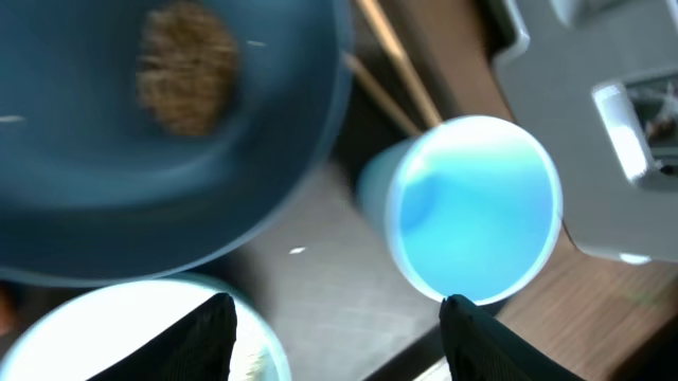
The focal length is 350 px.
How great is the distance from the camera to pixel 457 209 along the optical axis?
19.2cm

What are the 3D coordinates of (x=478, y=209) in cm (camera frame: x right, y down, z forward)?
(7.0, 0.9, 17.7)

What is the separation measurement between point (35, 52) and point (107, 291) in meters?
0.122

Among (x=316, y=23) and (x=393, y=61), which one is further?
(x=393, y=61)

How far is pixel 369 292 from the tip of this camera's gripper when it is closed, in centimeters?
12.7

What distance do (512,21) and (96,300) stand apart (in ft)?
0.834

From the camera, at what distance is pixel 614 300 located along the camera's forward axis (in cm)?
26.5

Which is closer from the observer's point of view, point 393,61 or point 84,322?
point 84,322

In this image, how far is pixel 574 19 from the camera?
0.167 meters

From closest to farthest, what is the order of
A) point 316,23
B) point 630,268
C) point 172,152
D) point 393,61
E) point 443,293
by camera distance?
point 443,293 → point 316,23 → point 172,152 → point 393,61 → point 630,268

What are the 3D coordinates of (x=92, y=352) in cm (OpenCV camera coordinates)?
(-12.2, 7.9, 16.6)

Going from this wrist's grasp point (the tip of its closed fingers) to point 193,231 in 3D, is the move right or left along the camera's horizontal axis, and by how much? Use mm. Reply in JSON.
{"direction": "left", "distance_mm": 71}

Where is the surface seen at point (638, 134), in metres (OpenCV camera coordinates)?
(0.156, -0.029, 0.179)

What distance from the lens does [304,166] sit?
0.156 meters

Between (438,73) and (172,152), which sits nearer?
(172,152)

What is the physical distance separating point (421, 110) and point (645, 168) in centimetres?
12.3

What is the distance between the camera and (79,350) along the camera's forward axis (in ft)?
0.533

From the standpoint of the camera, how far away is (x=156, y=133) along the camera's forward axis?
18.2cm

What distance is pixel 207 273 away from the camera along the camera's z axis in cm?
19.3

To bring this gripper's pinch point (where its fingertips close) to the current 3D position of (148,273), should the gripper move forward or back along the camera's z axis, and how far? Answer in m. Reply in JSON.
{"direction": "forward", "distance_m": 0.049}

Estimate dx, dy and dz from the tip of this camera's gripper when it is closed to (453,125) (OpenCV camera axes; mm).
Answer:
(44, -59, 38)

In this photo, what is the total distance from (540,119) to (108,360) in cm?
28.0

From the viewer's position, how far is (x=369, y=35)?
0.202 meters

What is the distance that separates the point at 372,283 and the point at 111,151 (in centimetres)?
16.4

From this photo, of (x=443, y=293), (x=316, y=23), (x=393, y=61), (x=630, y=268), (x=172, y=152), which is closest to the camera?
(x=443, y=293)

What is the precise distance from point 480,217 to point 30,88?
23.2 centimetres

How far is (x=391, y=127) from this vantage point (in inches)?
8.28
